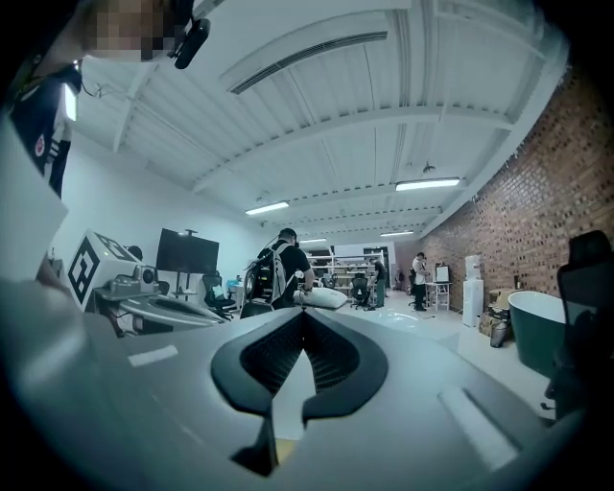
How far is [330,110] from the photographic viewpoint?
136.7 centimetres

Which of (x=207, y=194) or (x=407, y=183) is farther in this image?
(x=207, y=194)

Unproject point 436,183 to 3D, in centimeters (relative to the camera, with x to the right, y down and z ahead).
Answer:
(210.4, -91.5, 180.4)

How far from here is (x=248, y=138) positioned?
1.765 m

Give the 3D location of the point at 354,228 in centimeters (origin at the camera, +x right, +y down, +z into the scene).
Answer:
(158.8, -37.1, 465.6)

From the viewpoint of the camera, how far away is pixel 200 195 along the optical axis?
10.112ft

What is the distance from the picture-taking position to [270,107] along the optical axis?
133.0 centimetres

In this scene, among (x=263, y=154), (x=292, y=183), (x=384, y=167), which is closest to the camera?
(x=263, y=154)

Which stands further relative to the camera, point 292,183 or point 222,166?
point 292,183

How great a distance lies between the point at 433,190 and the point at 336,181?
230.1cm

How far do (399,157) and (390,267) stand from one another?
3673 mm

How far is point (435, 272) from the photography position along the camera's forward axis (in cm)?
314.4

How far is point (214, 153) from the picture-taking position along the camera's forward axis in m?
1.972

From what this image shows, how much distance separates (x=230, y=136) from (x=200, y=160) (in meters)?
0.892

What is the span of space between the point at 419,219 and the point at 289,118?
4.749 m

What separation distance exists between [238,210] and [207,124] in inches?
111.11

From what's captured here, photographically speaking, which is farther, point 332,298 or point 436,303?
point 436,303

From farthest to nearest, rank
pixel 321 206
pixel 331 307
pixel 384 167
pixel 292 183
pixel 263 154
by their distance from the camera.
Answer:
pixel 321 206, pixel 292 183, pixel 384 167, pixel 263 154, pixel 331 307

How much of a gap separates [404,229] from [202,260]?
5760mm

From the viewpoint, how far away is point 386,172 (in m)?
2.337

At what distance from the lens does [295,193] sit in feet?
10.690

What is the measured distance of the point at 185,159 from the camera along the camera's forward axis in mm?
1958

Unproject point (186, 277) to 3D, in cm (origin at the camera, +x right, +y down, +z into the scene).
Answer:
(-240.3, 75.9, 238.0)
